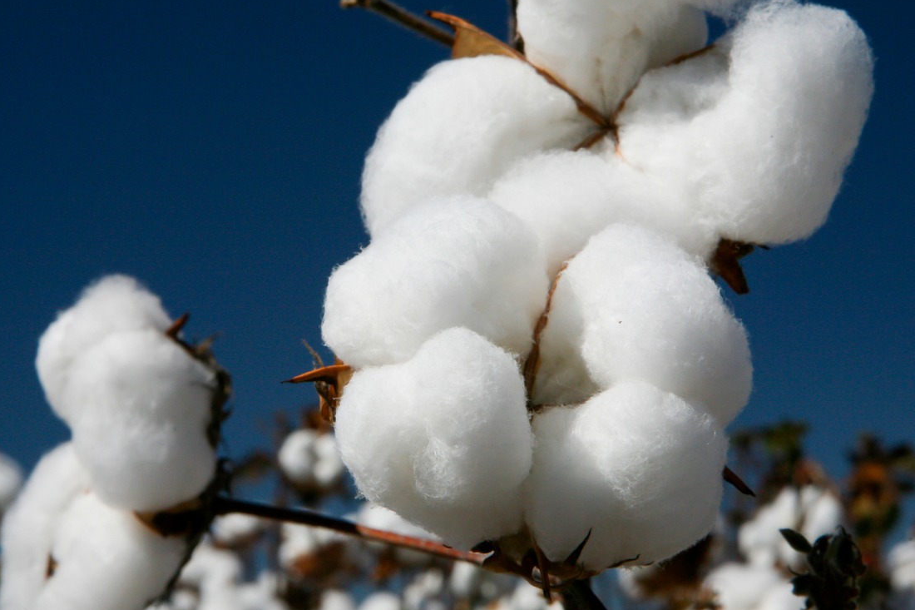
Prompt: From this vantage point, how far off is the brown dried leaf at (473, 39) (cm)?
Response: That's 17 cm.

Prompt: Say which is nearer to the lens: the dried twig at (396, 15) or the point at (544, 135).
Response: The nearer one is the point at (544, 135).

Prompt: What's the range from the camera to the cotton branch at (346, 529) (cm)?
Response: I'd estimate 21 cm.

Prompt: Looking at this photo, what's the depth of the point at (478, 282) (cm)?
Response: Depth: 14 cm.

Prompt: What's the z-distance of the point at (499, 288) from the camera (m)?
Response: Roughly 0.14 m.

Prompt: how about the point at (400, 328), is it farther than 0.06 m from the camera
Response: yes

